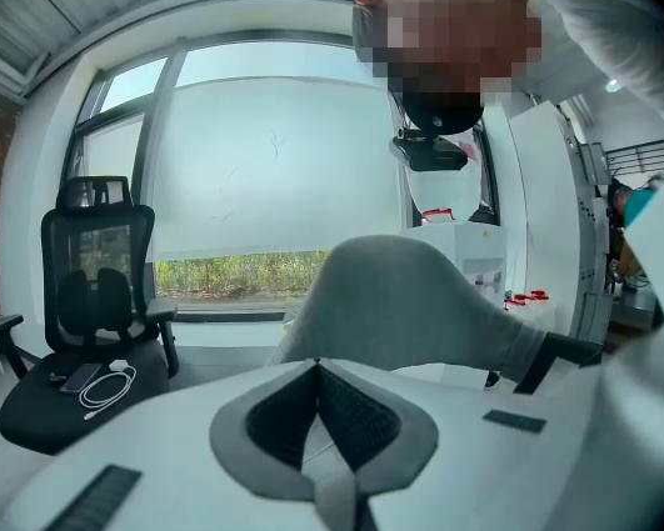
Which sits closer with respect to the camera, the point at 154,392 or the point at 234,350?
the point at 154,392

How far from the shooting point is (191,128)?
82.2 cm

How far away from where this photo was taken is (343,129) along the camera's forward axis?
1035mm

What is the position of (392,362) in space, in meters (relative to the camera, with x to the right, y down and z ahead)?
(0.113, 0.180, 0.321)

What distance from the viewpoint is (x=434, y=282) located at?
346mm

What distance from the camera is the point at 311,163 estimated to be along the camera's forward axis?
3.323 feet

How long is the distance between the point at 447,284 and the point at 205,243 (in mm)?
1109

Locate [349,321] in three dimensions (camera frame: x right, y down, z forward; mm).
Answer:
(29, 92, 301)

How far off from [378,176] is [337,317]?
3.525 ft

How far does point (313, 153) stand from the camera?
39.70 inches

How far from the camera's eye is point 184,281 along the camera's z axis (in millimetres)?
923

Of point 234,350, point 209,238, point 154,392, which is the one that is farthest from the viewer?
point 209,238

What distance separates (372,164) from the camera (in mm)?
1093

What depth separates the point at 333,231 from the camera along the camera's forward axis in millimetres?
1074

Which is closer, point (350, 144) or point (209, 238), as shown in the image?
point (209, 238)

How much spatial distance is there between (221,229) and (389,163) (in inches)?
43.73

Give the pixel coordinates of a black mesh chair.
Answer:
(88, 306)

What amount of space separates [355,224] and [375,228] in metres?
0.131
